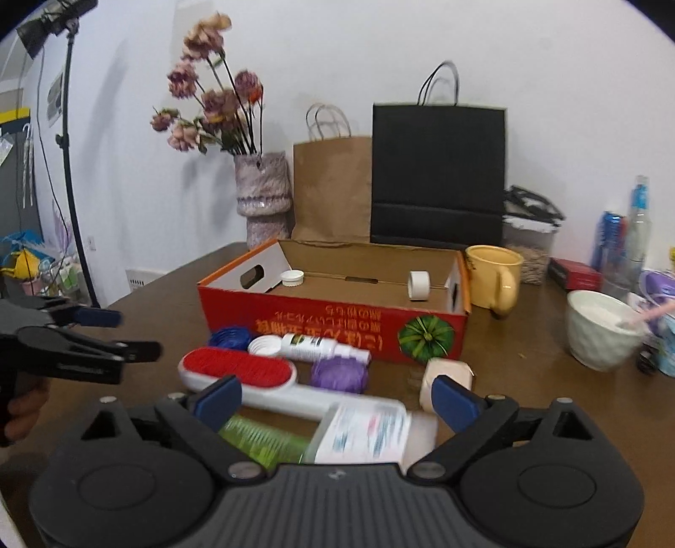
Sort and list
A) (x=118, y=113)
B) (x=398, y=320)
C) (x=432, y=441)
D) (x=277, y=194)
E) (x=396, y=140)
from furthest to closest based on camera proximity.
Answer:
1. (x=118, y=113)
2. (x=277, y=194)
3. (x=396, y=140)
4. (x=398, y=320)
5. (x=432, y=441)

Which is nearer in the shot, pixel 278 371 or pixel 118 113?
pixel 278 371

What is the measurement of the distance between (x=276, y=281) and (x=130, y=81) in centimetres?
113.8

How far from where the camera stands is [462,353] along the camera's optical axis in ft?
1.15

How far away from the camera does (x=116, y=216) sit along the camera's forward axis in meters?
1.13

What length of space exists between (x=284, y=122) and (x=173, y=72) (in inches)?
12.41

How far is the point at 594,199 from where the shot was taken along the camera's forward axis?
479 millimetres

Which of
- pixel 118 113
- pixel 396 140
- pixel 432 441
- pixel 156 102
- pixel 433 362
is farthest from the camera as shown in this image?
pixel 118 113

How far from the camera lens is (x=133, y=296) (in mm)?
543

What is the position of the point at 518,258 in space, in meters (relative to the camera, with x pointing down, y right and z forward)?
(-0.075, 0.289, 0.442)

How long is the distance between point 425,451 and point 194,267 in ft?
2.15

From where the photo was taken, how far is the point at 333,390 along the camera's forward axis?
279 millimetres

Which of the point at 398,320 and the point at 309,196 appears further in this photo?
the point at 309,196

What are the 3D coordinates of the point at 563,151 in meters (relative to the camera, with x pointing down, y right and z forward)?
(-0.319, 0.469, 0.470)

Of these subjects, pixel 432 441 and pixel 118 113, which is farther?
pixel 118 113

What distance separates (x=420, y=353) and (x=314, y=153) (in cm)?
52.8

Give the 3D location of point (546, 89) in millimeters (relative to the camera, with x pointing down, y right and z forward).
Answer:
(-445, 430, 423)

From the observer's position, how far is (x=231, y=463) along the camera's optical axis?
58mm

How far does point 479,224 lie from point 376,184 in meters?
0.21

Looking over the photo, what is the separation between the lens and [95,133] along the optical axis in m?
0.98

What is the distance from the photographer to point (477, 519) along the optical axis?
4.0 cm

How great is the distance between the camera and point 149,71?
2.446 feet

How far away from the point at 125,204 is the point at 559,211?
4.847 ft
